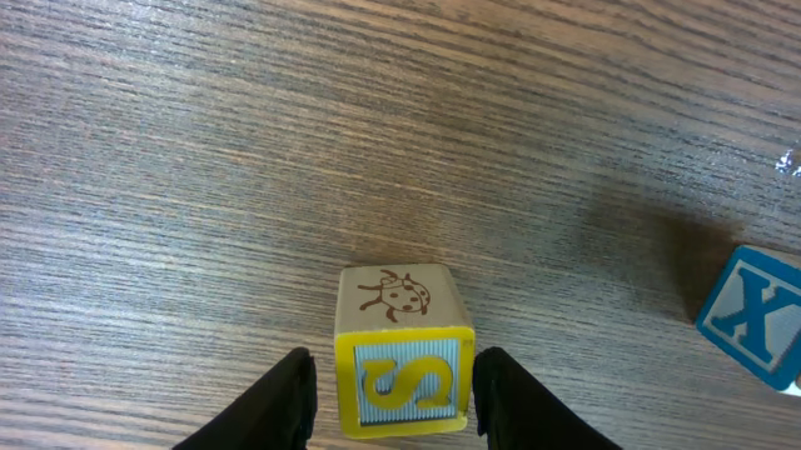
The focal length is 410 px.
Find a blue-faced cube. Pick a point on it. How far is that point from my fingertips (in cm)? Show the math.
Where the fingertips would meet: at (397, 369), depth ≈ 9.5 cm
Blue-faced cube: at (749, 319), depth ≈ 11.3 cm
Forward = object depth − fingertip depth = 11.3 − 9.5 = 1.8 cm
Right of the fingertips ≈ 9.9 cm
Down from the fingertips ≈ -0.7 cm
Distance = √(forward² + right² + down²) = √(1.8² + 9.9² + (-0.7)²) = 10.1 cm
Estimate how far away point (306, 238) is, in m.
0.108
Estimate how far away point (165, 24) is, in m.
0.089
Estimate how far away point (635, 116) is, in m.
0.104
